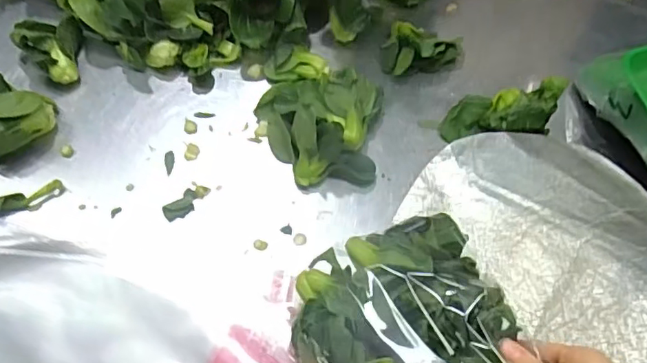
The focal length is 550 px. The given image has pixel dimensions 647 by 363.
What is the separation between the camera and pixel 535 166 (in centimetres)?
54.1

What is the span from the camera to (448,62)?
64.5 cm

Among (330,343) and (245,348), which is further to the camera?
(245,348)

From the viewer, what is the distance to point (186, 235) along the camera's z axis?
535 millimetres

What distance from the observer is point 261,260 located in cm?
52.4

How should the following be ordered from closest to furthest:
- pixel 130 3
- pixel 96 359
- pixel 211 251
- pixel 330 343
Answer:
pixel 330 343 < pixel 96 359 < pixel 211 251 < pixel 130 3

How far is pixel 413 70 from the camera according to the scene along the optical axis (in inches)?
25.29

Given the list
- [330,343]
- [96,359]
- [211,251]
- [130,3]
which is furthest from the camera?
[130,3]

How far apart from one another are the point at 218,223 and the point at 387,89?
250mm

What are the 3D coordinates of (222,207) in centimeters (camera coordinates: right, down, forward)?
(-10.2, 2.7, 55.2)

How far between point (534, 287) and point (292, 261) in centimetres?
22.9

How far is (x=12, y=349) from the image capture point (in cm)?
47.3

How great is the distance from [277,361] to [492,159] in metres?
0.286

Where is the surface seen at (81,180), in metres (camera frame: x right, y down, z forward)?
(-0.250, -0.001, 0.564)

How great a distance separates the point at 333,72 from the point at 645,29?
0.434 metres

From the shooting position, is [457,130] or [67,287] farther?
[457,130]

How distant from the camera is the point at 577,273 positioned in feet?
1.695

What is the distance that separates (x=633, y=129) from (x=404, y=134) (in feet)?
0.753

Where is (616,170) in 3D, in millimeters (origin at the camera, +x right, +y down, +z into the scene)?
(270, -10, 503)

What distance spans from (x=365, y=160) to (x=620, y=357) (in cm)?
29.4

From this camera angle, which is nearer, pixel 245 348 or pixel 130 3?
pixel 245 348

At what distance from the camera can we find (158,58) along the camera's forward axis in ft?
2.013

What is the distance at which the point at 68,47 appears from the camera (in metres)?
0.616
